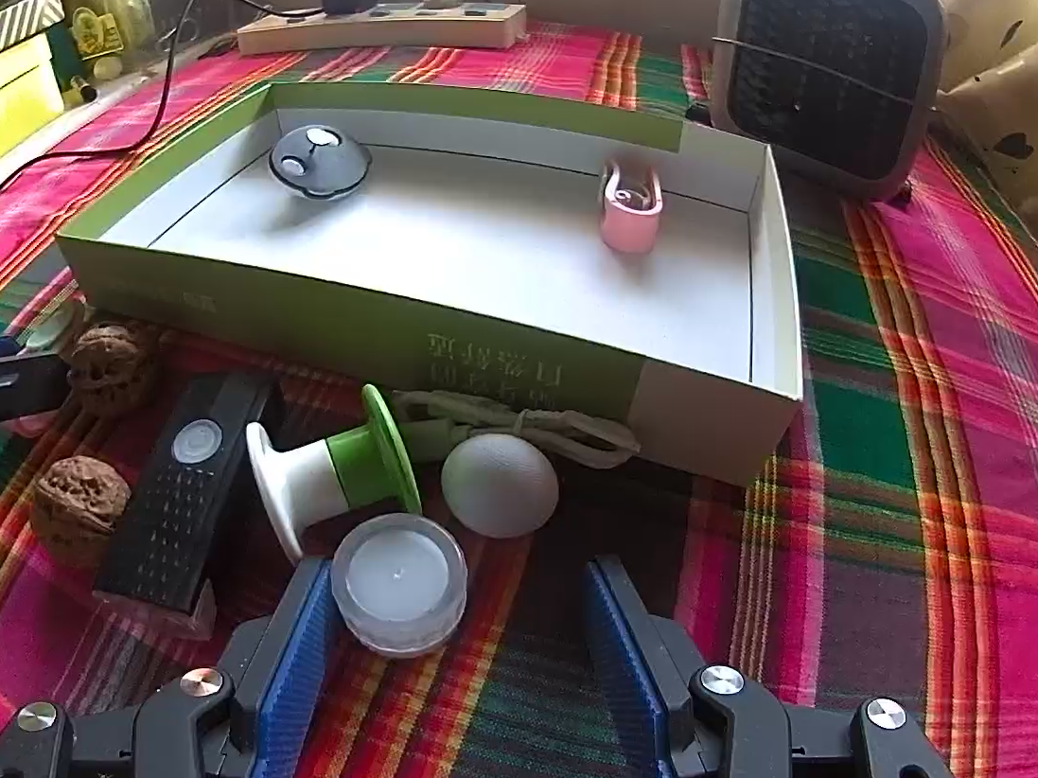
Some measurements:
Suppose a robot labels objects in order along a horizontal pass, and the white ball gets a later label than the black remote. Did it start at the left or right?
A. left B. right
A
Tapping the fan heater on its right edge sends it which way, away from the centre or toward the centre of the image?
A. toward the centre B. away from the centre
A
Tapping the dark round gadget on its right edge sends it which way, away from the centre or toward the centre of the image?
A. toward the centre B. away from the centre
B
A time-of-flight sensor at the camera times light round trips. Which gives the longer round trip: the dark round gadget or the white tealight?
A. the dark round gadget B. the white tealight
A
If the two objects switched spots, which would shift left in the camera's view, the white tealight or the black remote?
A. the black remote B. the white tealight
B
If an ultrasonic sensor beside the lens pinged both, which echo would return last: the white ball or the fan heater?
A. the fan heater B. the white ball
A
